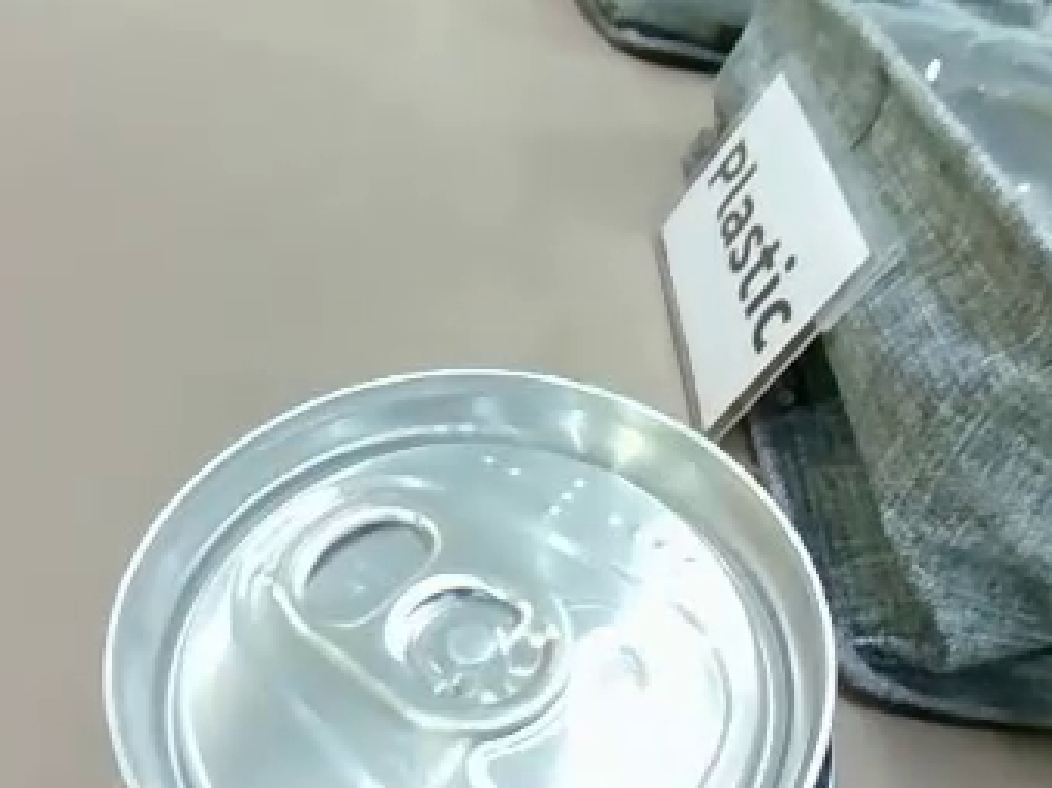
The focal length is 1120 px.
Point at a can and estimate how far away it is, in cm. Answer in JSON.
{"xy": [473, 646], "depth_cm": 8.5}
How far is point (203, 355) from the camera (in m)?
0.308
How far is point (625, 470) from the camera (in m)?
0.093
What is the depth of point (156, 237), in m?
0.343
